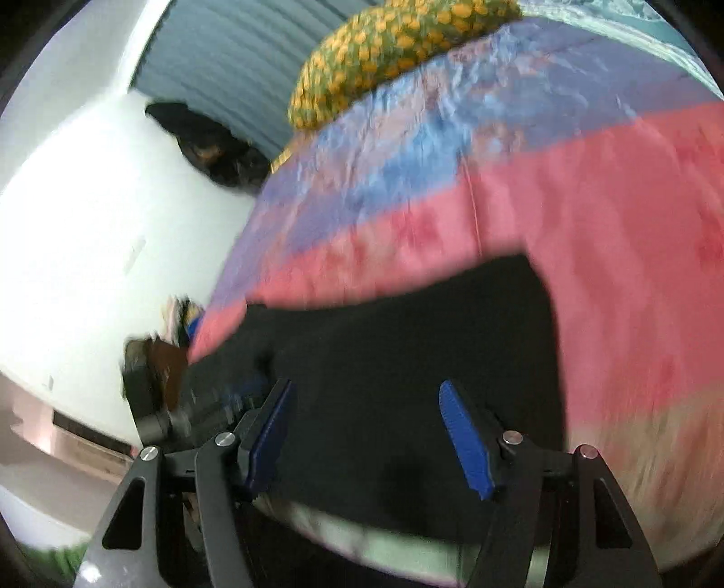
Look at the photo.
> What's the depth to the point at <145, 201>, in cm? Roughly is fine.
around 163 centimeters
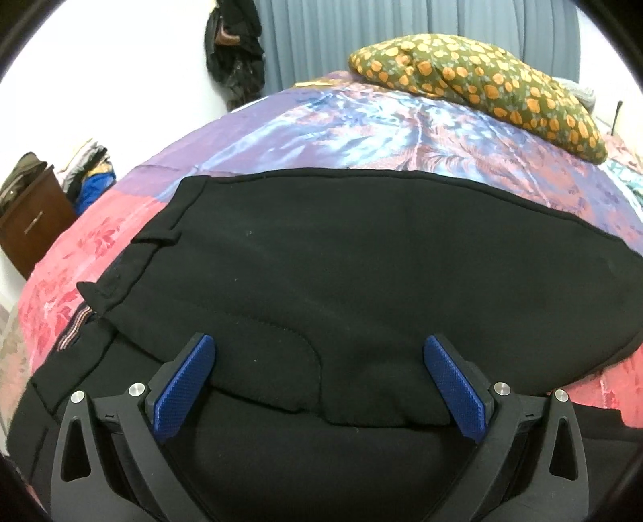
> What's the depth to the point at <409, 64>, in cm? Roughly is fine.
around 55 centimeters
